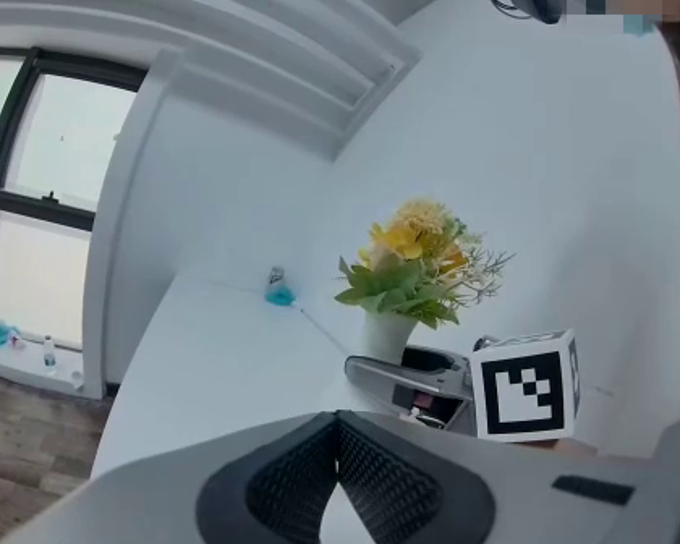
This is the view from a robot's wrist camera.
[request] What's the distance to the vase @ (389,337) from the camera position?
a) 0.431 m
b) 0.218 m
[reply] b
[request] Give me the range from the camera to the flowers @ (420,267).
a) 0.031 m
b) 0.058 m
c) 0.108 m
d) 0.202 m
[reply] d
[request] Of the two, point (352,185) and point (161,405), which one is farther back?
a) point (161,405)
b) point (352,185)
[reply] b
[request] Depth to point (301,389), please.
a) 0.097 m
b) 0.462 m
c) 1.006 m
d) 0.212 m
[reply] b
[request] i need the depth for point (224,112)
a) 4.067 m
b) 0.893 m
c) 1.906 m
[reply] b
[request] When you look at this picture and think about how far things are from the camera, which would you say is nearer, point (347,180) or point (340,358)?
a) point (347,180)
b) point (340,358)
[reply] b
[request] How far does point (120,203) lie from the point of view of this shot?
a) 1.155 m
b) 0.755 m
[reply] b
